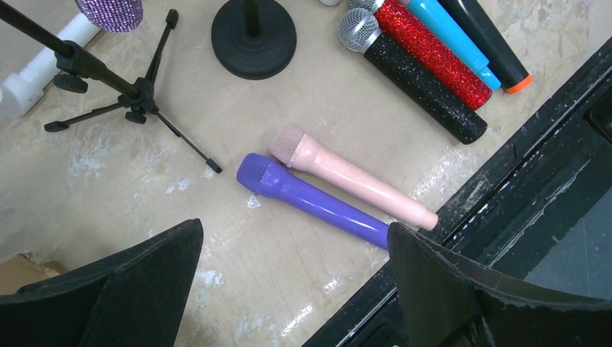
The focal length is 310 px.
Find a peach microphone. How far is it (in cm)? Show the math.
Position in the image: (296, 148)
Edge pixels: (276, 137), (428, 230)
Span in the image = √((428 - 276)² + (230 - 137)²) = 178 px
Physical span ≈ 22.8 cm
Distance = focal length × physical span / span in the image = 310 × 22.8 / 178 = 39.7 cm
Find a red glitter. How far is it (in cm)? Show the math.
Position in the image: (400, 24)
Edge pixels: (423, 65), (442, 43)
Span in the image = √((442 - 423)² + (65 - 43)²) = 29 px
Physical span ≈ 3.7 cm
Distance = focal length × physical span / span in the image = 310 × 3.7 / 29 = 39.6 cm
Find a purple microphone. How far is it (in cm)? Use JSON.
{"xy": [115, 14], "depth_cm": 19.6}
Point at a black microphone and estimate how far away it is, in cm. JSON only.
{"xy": [362, 36], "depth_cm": 38.1}
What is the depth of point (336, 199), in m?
0.387
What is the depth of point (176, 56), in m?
0.401
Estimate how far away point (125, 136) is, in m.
0.392
